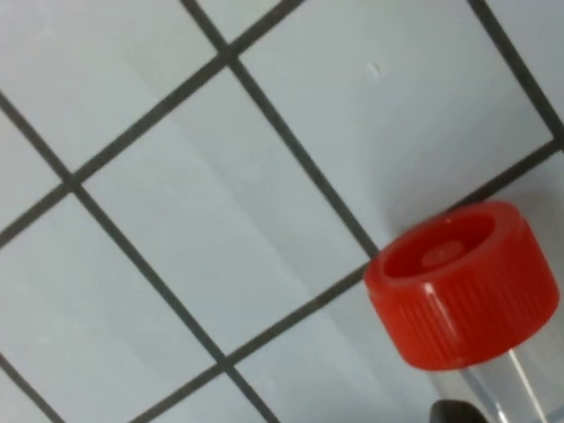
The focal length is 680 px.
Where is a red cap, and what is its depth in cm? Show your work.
Location: (463, 288)
Endpoints: (386, 326), (540, 249)
Size in the image = sqrt((540 - 386)^2 + (326 - 249)^2) = 172 px
Actual size: about 2.8 cm
Depth = focal length * actual size / size in the image = 680 * 2.8 / 172 = 11.1 cm
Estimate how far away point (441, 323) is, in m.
0.11
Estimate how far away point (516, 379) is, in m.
0.14
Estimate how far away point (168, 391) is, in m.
0.15
